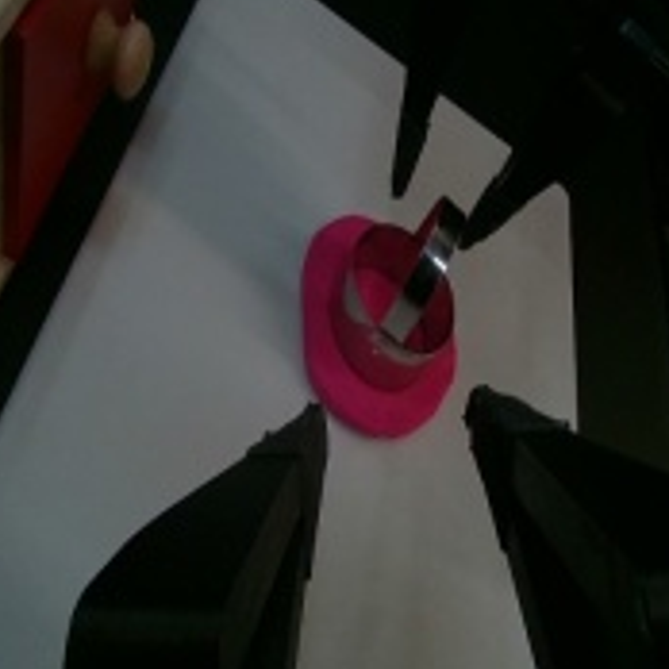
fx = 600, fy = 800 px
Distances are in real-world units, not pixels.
Please estimate how far the point at (x=328, y=151) lies from the point at (x=617, y=332). -> 9.5in.
Please estimate how far the point at (x=378, y=501) lies from the point at (x=536, y=271). -> 7.7in.
Please estimate how far the point at (x=24, y=255) lies from the point at (x=78, y=428). -> 2.4in.
